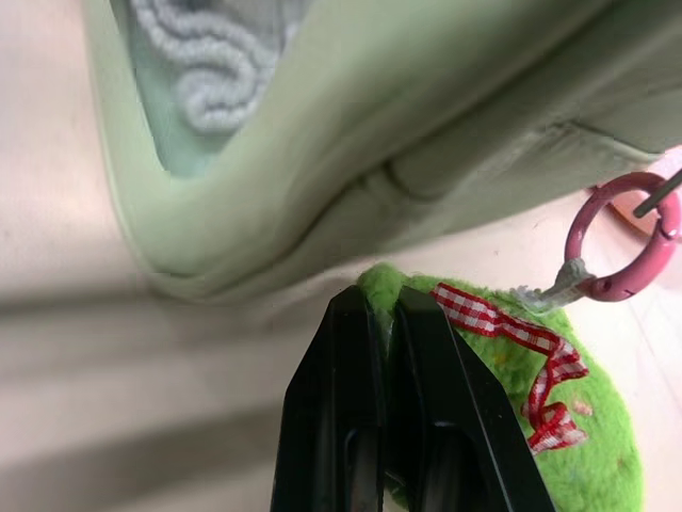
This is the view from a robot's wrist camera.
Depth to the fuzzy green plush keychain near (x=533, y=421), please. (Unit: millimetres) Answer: It's roughly 88 millimetres from the lens.
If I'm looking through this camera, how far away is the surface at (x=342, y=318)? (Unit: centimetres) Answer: 7.6 centimetres, roughly.
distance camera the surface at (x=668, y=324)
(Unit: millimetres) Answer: Somewhere near 238 millimetres.
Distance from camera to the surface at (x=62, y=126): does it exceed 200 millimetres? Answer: no
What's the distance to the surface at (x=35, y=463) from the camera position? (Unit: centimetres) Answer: I'd estimate 8.1 centimetres.
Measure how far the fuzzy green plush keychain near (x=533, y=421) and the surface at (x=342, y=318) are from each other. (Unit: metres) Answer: Just about 0.049 metres.
